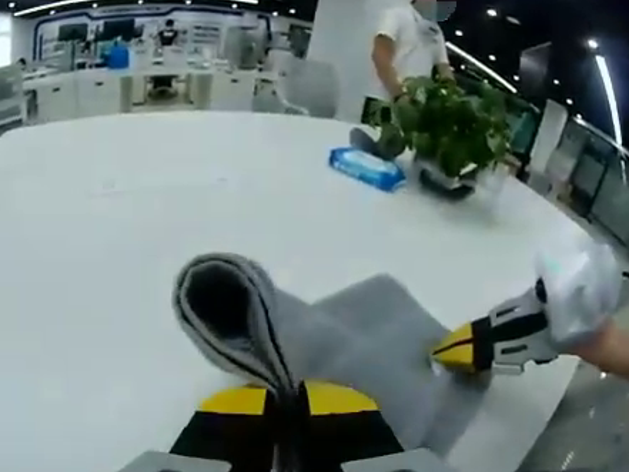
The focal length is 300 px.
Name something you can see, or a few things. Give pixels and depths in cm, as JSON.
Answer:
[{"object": "white table", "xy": [69, 250], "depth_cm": 28.5}, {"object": "potted plant", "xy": [449, 129], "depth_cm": 62.9}, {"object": "person", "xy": [411, 43], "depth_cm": 142.2}, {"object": "blue wipes pack", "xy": [365, 167], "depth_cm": 66.7}, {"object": "grey towel", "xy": [361, 335], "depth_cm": 29.0}]

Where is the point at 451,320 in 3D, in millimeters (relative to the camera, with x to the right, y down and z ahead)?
(180, 105, 353)

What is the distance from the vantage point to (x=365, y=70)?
10.084 ft

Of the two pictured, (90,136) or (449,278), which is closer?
(449,278)

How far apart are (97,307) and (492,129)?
0.81m

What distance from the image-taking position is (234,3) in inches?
178.67

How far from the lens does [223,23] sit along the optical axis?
15.369 feet

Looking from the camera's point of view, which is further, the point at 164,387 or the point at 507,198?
the point at 507,198

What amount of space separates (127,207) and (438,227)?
1.838ft

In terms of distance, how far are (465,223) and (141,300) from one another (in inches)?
25.77

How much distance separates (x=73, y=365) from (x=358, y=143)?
76.4cm

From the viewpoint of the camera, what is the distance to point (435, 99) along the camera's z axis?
0.64m

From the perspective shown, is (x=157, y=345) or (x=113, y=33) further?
(x=113, y=33)

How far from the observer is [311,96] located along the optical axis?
236.6cm

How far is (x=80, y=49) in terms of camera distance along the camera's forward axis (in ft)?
10.58

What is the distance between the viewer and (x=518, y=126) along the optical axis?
161.3 cm

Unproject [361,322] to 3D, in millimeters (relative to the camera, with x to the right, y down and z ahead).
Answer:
(51, 90, 307)

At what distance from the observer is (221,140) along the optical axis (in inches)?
28.03
